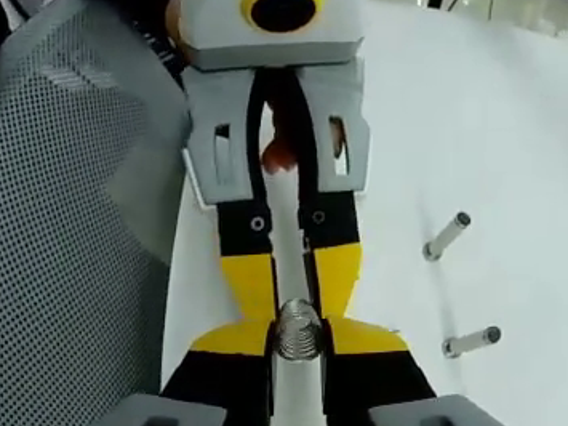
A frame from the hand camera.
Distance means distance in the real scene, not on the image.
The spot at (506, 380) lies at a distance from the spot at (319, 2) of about 281 mm.
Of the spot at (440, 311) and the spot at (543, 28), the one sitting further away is the spot at (543, 28).
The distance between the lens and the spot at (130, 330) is 234 mm.
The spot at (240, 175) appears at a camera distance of 139 mm.
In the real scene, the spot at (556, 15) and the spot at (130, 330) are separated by 4145 mm, point to point.
